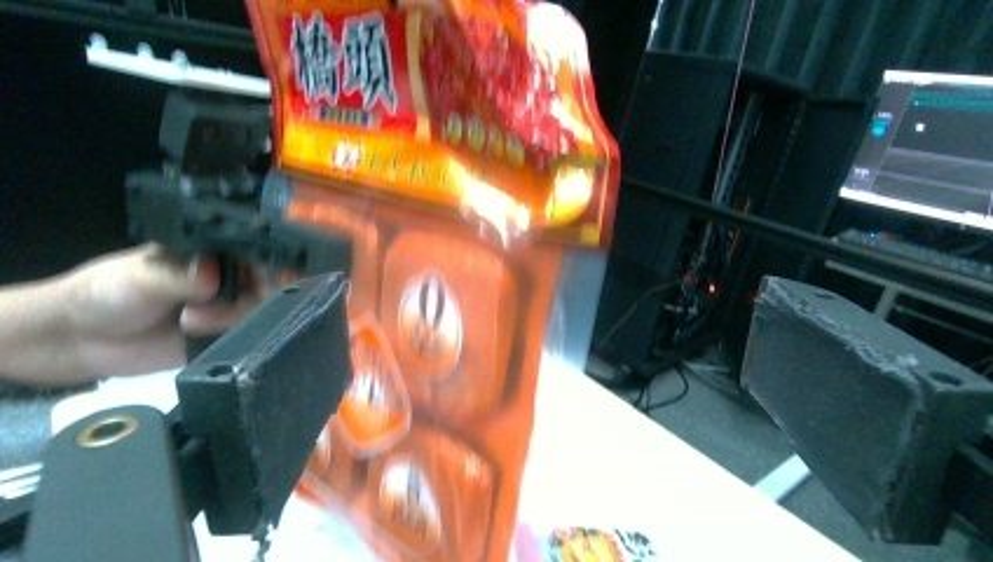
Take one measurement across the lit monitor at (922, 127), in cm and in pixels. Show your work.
Actual size ~ 33.9 cm
Endpoints: (918, 203), (926, 72)
Size in pixels = sqrt((926 - 918)**2 + (203 - 72)**2) = 131 px
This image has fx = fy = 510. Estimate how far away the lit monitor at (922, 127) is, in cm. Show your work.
Depth = focal length * actual size / size in pixels = 510 * 33.9 / 131 = 132.0 cm
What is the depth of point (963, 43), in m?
1.353
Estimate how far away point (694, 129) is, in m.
1.534
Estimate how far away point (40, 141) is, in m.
0.837
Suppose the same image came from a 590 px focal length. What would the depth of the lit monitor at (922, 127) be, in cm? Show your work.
Depth = focal length * actual size / size in pixels = 590 * 33.9 / 131 = 152.7 cm
